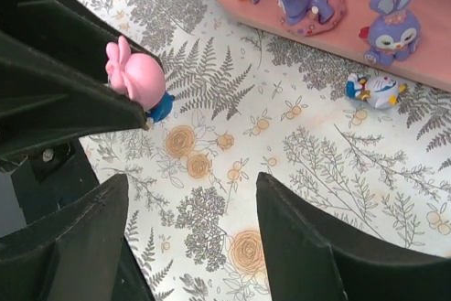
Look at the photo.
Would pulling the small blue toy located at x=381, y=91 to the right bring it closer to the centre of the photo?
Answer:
no
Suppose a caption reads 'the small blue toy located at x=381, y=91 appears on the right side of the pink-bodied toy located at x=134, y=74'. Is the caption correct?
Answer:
yes
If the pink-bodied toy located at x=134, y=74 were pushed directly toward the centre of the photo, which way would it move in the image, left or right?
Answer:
right
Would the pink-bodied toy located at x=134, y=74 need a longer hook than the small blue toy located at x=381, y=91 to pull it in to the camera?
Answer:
no
